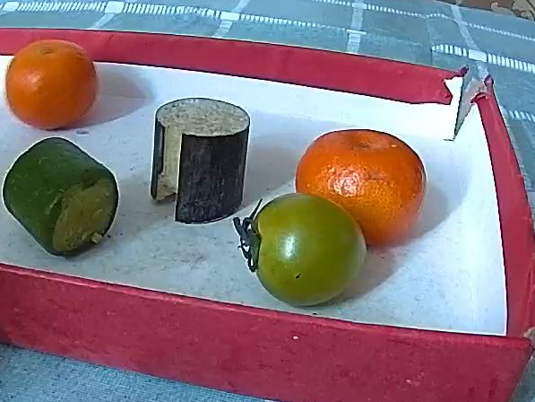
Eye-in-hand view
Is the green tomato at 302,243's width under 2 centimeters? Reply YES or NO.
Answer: NO.
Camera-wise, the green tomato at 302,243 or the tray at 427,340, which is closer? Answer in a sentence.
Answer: That would be the tray.
